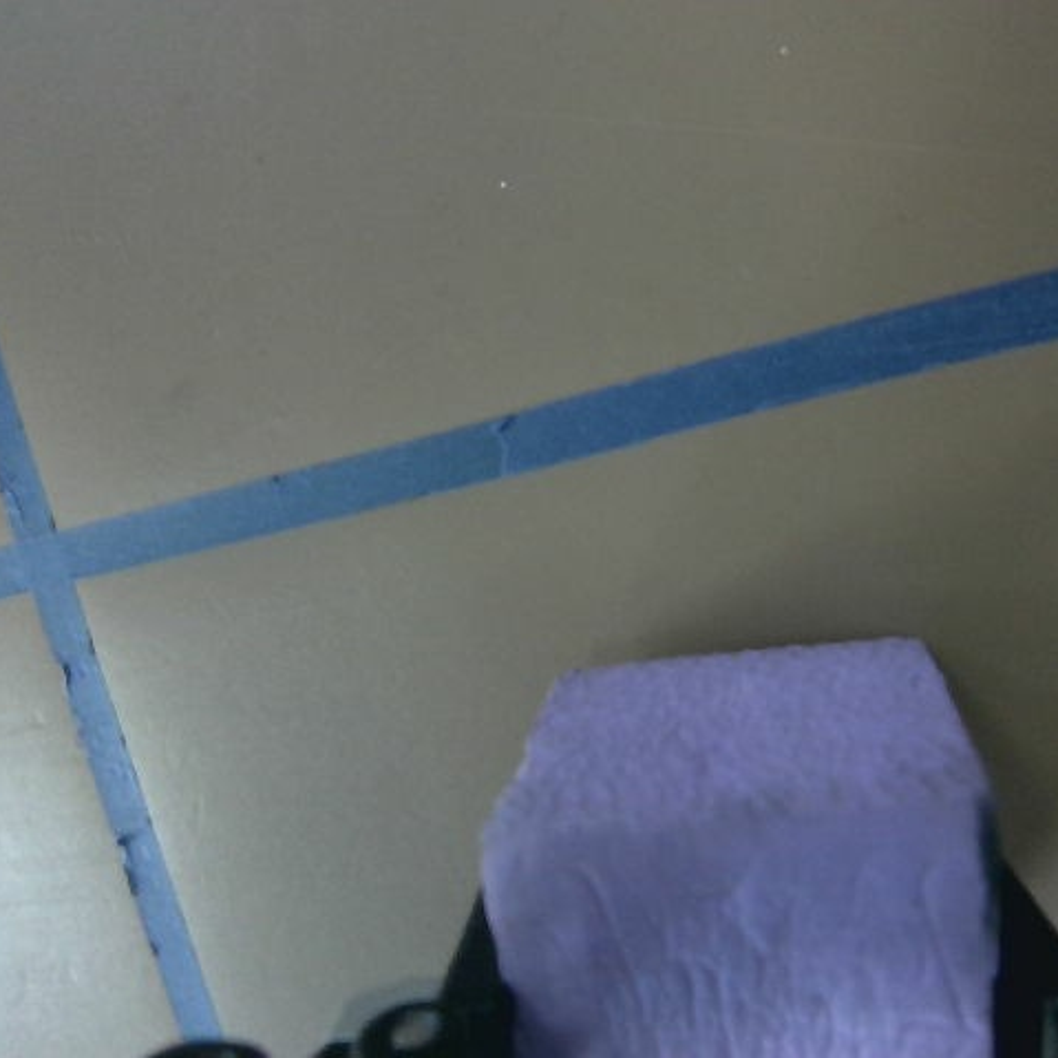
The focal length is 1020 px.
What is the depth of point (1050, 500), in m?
0.157
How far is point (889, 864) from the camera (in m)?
0.119
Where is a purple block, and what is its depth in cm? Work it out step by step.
Position in the image: (741, 858)
Edges: (484, 848), (990, 848)
Span in the image = 990 - 484 = 506 px
Actual span ≈ 6.0 cm
Depth = focal length · actual span / span in the image = 1020 · 6.0 / 506 = 12.1 cm
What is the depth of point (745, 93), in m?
0.155
